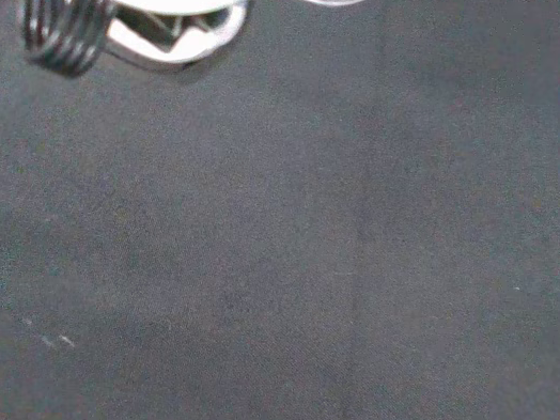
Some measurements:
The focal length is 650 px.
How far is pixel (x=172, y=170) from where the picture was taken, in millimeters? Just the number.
275
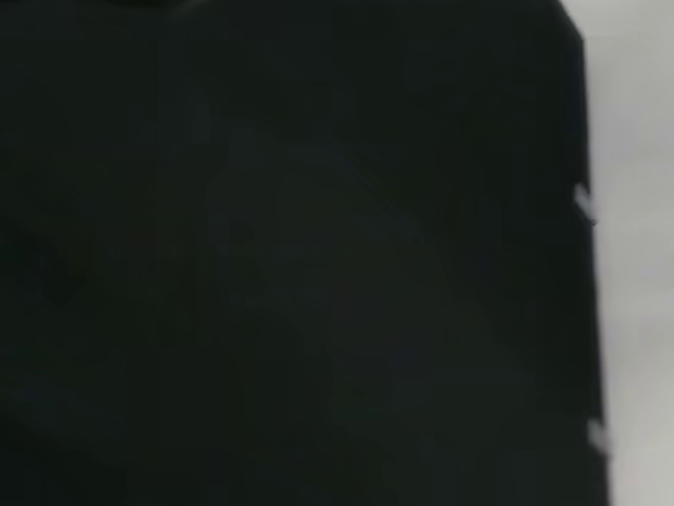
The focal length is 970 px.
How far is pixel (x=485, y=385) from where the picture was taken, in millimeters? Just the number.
700
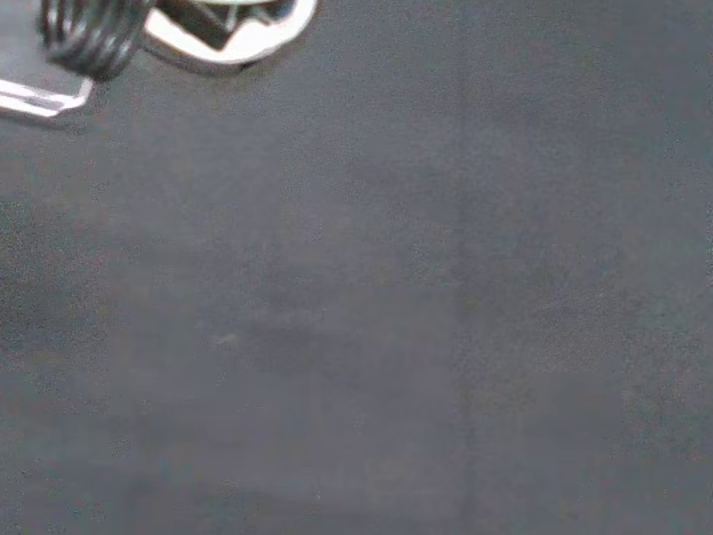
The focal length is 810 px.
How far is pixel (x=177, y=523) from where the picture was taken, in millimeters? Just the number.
278
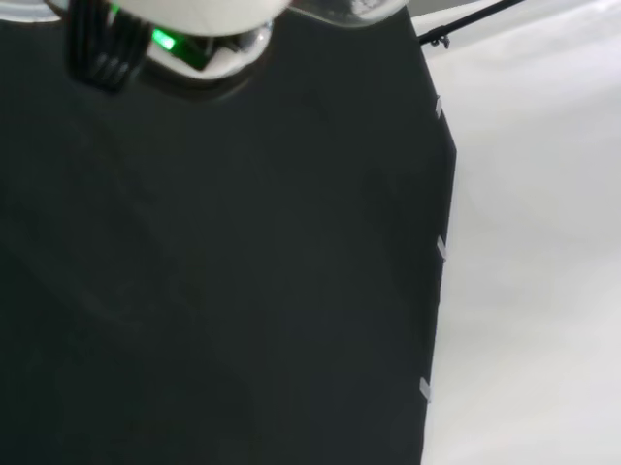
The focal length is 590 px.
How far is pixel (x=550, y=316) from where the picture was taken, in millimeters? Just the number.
852
